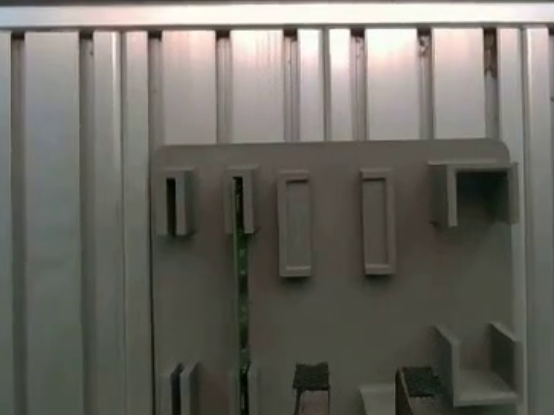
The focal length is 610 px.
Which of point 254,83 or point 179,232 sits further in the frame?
point 254,83

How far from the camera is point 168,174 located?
0.330m

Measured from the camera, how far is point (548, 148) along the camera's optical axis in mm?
349

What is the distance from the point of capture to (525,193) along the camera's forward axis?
13.81 inches

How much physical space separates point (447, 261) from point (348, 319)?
0.218 ft

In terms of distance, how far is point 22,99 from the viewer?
1.193 feet

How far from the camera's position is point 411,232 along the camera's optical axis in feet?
1.139

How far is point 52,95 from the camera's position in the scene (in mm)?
360

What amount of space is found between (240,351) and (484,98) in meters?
0.202

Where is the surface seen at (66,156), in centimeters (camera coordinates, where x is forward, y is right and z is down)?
(36.1, -12.2, -3.0)

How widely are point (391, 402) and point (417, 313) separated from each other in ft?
0.167

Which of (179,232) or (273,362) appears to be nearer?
(179,232)

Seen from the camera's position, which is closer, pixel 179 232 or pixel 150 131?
pixel 179 232

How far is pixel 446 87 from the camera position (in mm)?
350

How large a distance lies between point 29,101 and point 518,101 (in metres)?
0.288

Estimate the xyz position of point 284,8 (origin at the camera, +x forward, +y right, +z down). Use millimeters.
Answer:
(351, 5, -118)

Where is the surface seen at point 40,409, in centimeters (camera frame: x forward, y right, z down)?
(36.8, -13.5, 11.6)

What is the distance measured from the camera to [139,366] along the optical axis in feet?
1.195

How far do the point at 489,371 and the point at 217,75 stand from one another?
9.13 inches

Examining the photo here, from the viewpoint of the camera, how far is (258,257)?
0.352m

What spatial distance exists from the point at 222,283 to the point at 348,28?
6.55 inches
